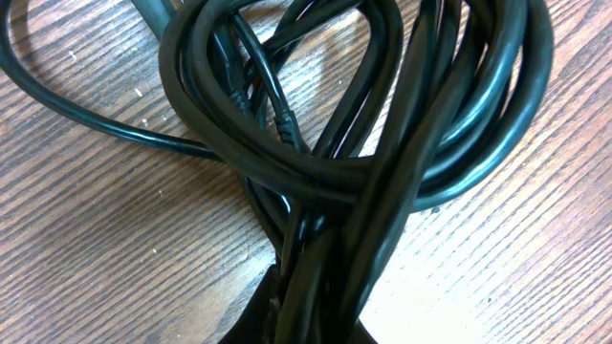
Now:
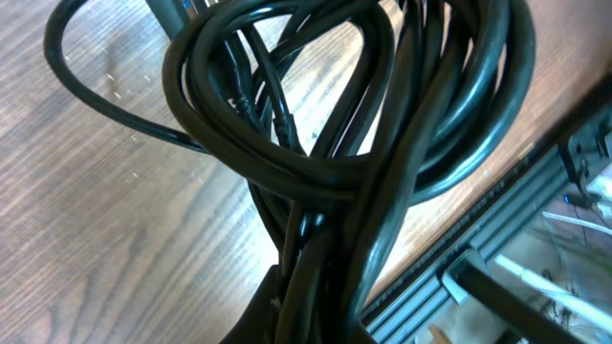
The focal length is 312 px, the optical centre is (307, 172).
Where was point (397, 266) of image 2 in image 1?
out of view
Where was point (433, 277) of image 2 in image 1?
out of view
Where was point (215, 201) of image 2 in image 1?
hidden
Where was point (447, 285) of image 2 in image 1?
out of view
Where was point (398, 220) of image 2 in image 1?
on the gripper
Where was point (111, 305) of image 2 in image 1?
out of view
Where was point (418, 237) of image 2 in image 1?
out of view
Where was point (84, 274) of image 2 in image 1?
out of view
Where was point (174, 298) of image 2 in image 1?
out of view
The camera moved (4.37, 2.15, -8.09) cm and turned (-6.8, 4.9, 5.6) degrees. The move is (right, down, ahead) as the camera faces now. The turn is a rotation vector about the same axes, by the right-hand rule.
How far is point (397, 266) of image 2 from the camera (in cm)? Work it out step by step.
Match in image 1: out of view, so can't triangulate
Depth by eye: about 30.0 cm
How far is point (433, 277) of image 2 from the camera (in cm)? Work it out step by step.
Match in image 1: out of view, so can't triangulate
Depth by eye: about 30.2 cm
